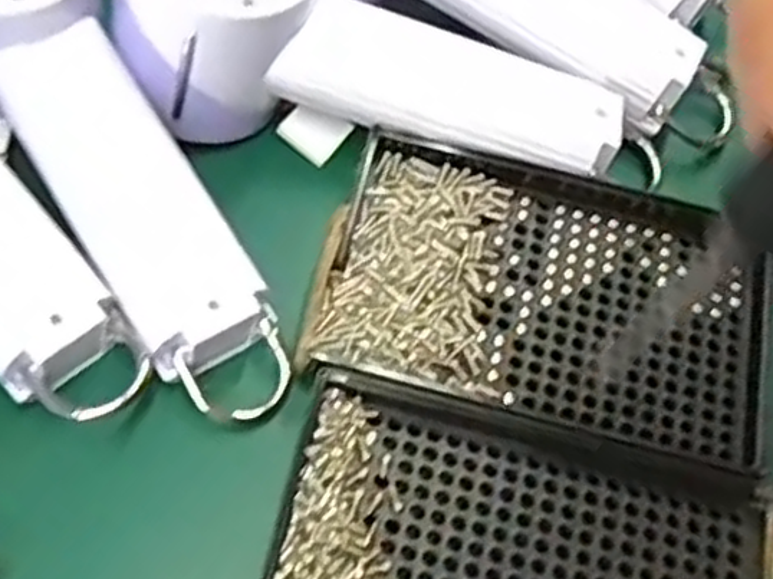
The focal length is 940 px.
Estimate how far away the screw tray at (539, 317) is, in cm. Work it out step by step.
Opposite edges: (321, 254), (766, 362)
Physical span: about 14.5 cm
Span in pixels = sqrt((766 - 321)^2 + (362 - 254)^2) = 458 px
Distance = focal length * physical span / span in pixels = 940 * 14.5 / 458 = 29.8 cm
